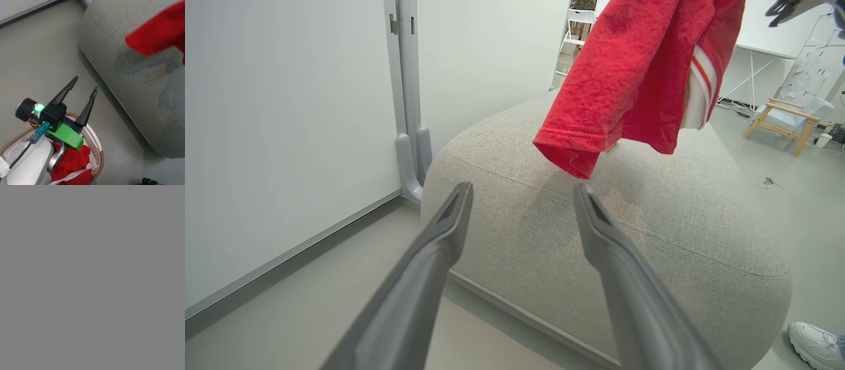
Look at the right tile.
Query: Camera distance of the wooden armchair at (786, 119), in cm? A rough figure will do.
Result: Roughly 228 centimeters.
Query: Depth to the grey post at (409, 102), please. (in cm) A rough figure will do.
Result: 62 centimeters or so.
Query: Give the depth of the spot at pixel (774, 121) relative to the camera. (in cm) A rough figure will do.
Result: I'd estimate 240 centimeters.
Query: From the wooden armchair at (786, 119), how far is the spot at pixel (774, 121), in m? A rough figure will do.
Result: 0.12 meters
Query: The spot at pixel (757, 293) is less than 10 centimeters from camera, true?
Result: Nope.
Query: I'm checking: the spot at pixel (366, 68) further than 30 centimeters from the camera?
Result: Yep.
